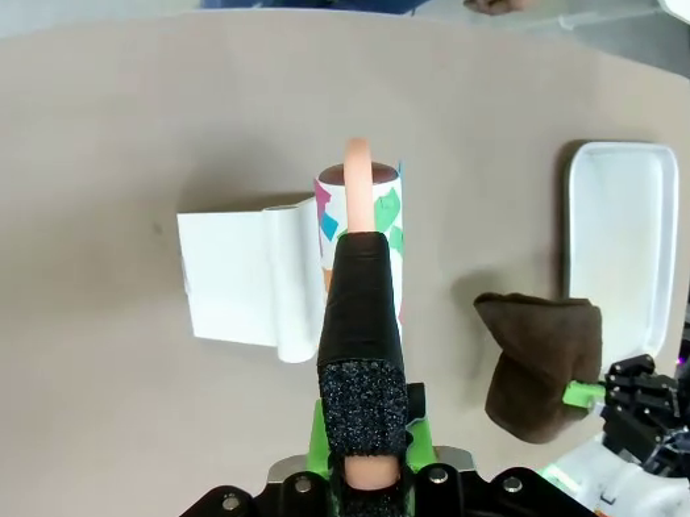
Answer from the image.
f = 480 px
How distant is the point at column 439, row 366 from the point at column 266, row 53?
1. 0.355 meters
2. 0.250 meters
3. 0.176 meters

1.

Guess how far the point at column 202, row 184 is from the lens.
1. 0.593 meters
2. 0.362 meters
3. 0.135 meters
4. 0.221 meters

2.

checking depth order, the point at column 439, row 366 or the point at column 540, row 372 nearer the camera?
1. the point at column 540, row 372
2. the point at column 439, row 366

1.

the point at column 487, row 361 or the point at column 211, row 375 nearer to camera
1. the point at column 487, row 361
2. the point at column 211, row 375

2.

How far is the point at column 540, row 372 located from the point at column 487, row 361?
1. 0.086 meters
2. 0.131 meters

2.

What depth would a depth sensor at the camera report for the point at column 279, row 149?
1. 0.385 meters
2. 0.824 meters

1.

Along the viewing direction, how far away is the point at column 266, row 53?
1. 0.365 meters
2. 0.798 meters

1.

